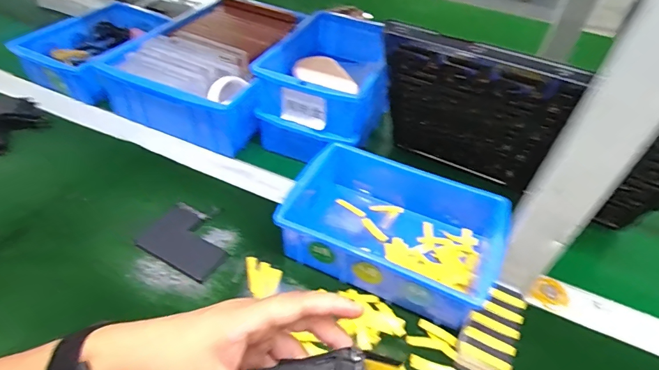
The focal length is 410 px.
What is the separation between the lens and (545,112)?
364 millimetres

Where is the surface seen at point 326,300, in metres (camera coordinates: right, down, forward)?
(-0.002, 0.074, 0.262)

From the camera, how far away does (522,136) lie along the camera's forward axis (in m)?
0.422

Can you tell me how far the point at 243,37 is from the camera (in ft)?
2.302

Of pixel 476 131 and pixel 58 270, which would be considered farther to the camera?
pixel 476 131

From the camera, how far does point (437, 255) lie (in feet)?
1.389

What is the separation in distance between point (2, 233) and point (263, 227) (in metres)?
0.269

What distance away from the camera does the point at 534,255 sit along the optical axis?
371 millimetres

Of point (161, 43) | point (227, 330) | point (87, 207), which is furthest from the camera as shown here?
point (161, 43)

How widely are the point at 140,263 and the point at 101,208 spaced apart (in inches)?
3.77

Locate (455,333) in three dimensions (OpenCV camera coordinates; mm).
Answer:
(113, 134, 369)

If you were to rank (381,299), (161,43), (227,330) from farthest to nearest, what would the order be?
1. (161,43)
2. (381,299)
3. (227,330)

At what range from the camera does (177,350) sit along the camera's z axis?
243 mm

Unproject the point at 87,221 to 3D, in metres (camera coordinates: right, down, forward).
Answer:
(-0.259, 0.039, 0.441)

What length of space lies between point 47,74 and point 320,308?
58.5 cm

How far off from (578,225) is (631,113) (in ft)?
0.331

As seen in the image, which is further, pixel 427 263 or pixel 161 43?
pixel 161 43

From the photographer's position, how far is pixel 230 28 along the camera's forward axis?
2.257 feet

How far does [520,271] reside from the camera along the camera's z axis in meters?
0.386

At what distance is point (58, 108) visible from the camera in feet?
1.941

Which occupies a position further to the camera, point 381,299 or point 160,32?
point 160,32

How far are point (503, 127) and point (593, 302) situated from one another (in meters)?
0.199

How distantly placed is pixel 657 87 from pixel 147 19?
0.724 meters
